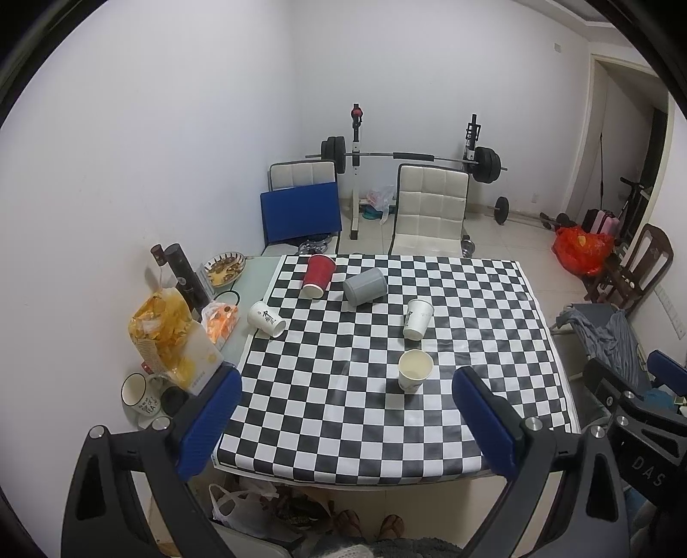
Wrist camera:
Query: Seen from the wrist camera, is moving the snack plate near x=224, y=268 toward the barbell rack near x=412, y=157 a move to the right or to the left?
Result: right
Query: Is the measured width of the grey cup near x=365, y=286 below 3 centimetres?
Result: No
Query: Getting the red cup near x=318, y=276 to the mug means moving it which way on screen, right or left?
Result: left
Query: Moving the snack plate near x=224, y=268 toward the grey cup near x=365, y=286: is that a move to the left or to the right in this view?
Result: right
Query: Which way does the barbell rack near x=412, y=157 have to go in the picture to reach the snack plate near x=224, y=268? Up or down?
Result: down
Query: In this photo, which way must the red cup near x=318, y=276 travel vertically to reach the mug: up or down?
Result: down
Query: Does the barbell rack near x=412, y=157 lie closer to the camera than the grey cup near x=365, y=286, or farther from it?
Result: farther
